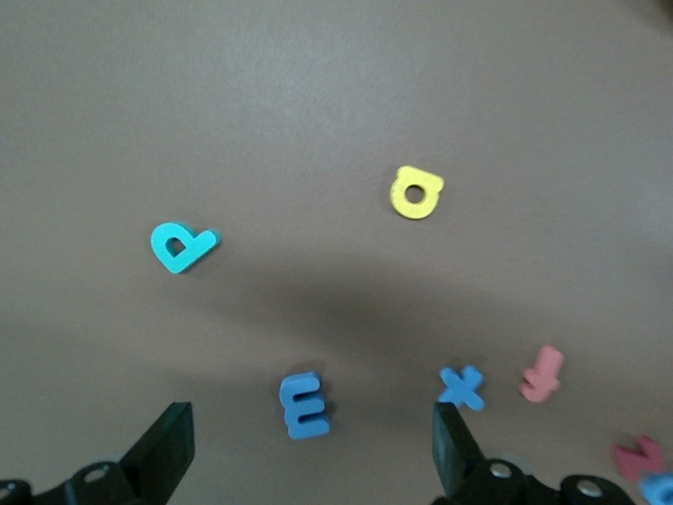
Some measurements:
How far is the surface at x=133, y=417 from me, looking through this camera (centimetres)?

23.5 centimetres.

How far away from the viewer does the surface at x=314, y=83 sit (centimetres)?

20.6 centimetres.

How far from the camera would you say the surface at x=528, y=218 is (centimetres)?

22.2 centimetres.

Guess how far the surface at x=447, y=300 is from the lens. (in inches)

9.0 inches.

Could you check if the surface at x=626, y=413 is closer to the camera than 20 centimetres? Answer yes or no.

No.

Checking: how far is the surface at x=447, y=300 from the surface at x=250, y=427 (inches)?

5.4 inches.

